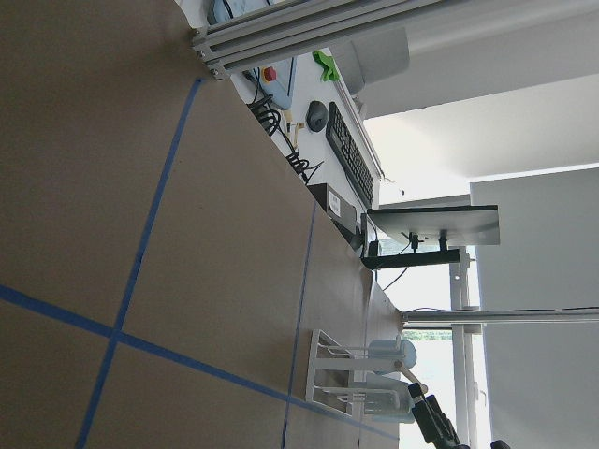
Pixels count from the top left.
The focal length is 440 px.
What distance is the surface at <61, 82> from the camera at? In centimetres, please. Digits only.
39.4
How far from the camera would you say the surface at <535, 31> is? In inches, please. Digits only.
87.1
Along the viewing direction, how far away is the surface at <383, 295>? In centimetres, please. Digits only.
133.8
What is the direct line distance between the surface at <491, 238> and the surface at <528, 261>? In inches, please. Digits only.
58.2
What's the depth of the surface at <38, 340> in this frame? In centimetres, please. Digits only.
35.3
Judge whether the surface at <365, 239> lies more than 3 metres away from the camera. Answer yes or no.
no
